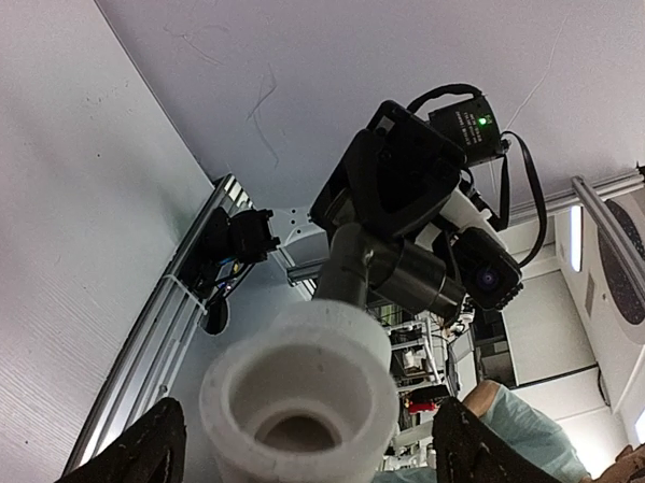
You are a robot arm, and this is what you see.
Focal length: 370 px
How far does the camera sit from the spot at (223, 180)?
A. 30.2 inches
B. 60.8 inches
A
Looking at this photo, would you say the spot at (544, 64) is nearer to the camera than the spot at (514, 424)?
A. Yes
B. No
A
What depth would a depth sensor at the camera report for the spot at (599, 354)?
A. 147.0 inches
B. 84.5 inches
A
